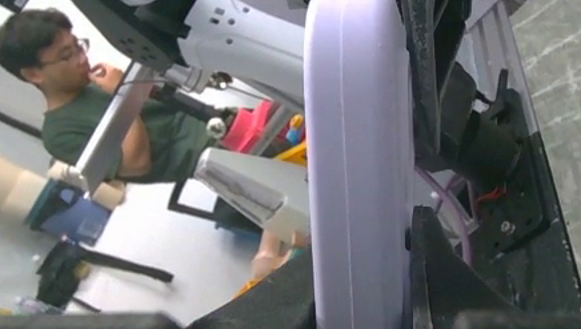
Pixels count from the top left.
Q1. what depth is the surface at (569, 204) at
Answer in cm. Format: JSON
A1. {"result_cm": 45.8}

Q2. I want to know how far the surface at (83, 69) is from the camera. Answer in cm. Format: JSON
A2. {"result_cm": 189.4}

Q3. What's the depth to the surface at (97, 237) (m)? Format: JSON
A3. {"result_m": 2.917}

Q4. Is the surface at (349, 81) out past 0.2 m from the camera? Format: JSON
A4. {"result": false}

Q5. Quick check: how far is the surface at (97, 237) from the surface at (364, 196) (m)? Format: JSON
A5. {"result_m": 2.993}

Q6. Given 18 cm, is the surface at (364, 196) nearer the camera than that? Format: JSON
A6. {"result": true}

